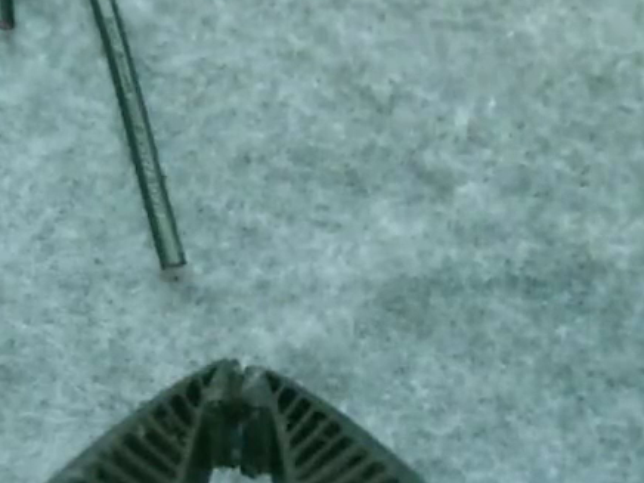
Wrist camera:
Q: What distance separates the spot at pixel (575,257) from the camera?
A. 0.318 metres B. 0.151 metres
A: B. 0.151 metres
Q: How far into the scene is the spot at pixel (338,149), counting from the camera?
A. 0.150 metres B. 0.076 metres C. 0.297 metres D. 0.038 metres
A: A. 0.150 metres
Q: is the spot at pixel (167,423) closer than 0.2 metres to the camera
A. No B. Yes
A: B. Yes
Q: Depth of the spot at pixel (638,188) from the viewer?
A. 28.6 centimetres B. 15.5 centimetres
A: B. 15.5 centimetres
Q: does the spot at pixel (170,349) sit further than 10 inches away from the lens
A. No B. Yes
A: A. No
